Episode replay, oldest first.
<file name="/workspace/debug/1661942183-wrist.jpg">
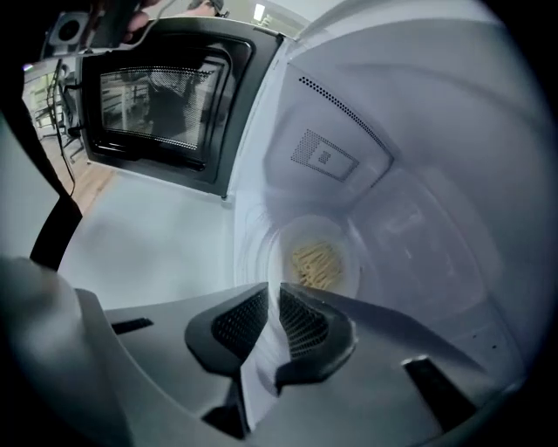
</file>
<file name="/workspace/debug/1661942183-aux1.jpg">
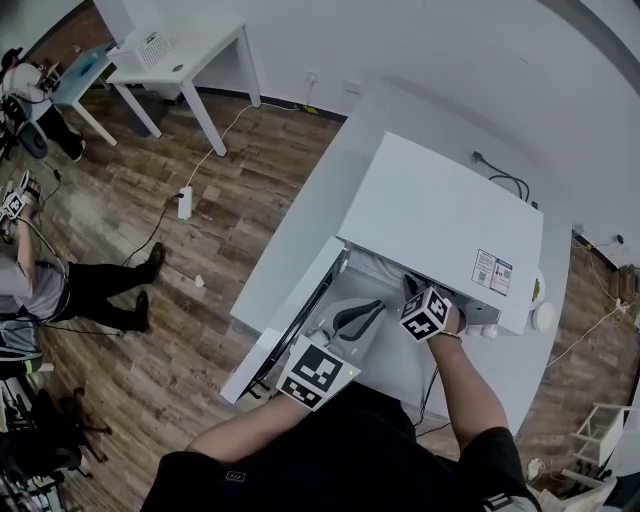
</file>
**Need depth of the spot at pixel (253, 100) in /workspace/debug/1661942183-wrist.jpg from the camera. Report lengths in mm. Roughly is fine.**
121 millimetres or so.

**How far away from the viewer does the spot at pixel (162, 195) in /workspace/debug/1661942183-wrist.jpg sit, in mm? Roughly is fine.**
The camera is 177 millimetres from the spot at pixel (162, 195) in /workspace/debug/1661942183-wrist.jpg.

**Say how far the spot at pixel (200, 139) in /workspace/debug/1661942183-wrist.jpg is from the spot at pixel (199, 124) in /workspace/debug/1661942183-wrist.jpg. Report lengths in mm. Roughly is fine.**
Roughly 22 millimetres in a straight line.

